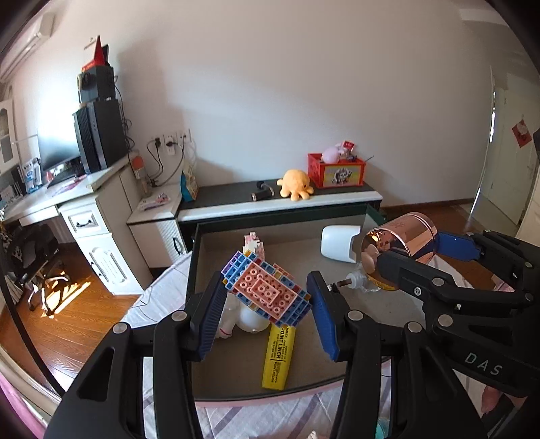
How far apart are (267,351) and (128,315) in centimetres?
19.3

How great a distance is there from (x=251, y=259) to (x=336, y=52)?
147.9 cm

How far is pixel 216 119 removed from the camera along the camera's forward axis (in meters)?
1.107

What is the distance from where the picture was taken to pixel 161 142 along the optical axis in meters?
1.112

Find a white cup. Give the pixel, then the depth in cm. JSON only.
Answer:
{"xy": [339, 243], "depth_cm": 27.6}

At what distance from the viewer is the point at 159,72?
871 millimetres

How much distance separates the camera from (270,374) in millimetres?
159

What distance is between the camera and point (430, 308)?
0.213 ft

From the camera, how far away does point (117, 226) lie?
0.858 meters

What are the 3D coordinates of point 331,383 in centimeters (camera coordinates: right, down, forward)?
(5.1, 12.4, 11.9)

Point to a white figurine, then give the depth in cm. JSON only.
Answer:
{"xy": [243, 317], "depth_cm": 19.1}

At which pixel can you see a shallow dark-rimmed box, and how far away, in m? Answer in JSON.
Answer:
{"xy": [236, 366], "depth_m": 0.172}

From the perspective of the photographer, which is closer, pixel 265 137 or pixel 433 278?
pixel 433 278

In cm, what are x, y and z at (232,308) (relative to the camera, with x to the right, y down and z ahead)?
(-3.2, 8.4, 19.0)

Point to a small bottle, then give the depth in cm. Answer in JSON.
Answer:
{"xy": [358, 280], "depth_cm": 23.5}

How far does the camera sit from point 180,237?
1049mm

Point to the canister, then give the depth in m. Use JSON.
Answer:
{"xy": [398, 243], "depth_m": 0.109}

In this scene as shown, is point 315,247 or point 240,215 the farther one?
point 240,215

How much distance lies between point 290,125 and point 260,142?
217 millimetres

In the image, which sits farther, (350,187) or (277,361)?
(350,187)

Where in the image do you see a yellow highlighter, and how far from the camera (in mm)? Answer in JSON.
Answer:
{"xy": [278, 358], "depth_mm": 171}

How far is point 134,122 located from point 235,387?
1395 millimetres

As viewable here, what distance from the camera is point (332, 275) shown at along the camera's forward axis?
10.75 inches
